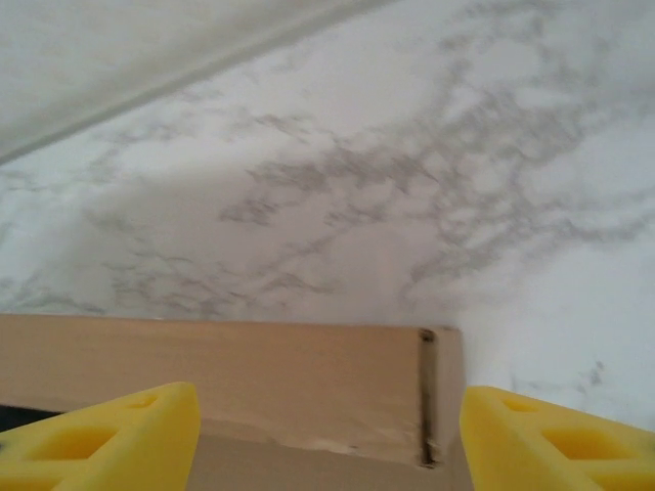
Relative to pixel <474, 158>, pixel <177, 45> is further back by 12 cm.
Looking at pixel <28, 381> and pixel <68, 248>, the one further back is pixel <68, 248>.
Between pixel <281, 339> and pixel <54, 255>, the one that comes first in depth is pixel <281, 339>.
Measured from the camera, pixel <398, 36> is 37 cm away.
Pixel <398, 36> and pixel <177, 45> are 24 cm apart.
